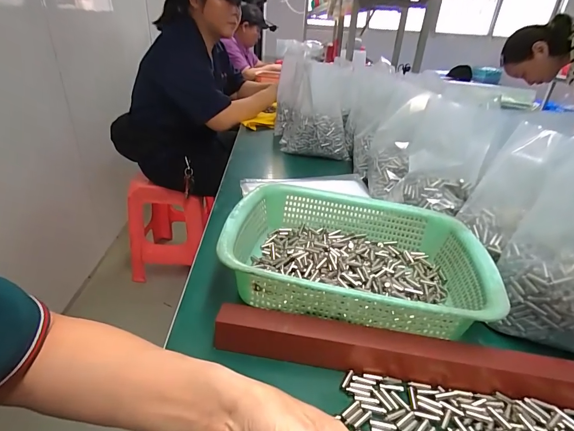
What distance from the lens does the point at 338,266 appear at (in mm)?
400

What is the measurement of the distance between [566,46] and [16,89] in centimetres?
196.6

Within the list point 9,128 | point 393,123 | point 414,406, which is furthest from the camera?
point 9,128

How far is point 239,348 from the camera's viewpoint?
324 millimetres

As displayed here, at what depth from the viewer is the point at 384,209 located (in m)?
0.494

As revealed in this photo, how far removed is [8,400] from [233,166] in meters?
0.673

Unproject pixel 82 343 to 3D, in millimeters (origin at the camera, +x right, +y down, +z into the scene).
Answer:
(-172, 107, 286)

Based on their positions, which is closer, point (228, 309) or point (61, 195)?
point (228, 309)

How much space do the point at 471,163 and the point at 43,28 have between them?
1.403m

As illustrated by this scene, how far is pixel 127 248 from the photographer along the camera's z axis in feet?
5.974

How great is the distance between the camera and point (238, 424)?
0.209 m

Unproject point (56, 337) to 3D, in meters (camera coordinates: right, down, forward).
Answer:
(-0.197, 0.104, 0.291)

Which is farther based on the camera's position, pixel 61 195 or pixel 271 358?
pixel 61 195

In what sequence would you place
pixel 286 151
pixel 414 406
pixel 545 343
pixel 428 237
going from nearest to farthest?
pixel 414 406 → pixel 545 343 → pixel 428 237 → pixel 286 151

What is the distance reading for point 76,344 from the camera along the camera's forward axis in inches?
11.21

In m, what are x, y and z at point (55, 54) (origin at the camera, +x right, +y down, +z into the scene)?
(-0.800, -0.556, 1.178)

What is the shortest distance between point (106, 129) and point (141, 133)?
0.146 metres

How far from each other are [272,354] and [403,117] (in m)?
0.519

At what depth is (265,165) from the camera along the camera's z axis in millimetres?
900

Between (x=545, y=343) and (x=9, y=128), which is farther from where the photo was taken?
(x=9, y=128)

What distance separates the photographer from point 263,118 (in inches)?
45.80

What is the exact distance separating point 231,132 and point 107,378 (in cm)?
99.2

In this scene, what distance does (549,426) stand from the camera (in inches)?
11.14
